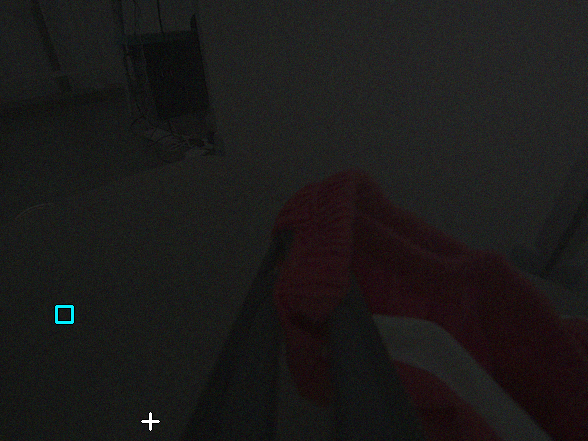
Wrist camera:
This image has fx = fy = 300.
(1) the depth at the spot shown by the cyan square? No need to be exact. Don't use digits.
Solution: twenty-seven centimetres
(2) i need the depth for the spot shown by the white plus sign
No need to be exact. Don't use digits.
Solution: twenty centimetres
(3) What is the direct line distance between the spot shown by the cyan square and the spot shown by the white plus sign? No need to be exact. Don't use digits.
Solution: fourteen centimetres
